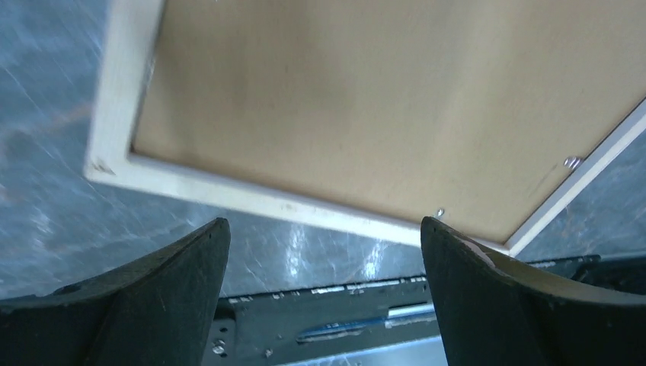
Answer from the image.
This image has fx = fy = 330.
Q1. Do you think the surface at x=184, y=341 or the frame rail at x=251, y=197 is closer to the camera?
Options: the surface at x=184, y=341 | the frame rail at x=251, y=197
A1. the surface at x=184, y=341

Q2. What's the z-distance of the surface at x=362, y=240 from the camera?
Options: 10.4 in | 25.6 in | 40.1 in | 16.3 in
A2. 10.4 in

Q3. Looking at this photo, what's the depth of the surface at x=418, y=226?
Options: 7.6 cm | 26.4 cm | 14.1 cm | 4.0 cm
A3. 26.4 cm

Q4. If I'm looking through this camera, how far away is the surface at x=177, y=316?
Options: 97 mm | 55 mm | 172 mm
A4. 97 mm

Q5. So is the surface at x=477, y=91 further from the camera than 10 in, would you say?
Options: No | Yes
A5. No

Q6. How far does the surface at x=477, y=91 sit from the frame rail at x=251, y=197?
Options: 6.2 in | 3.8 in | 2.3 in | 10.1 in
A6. 6.2 in

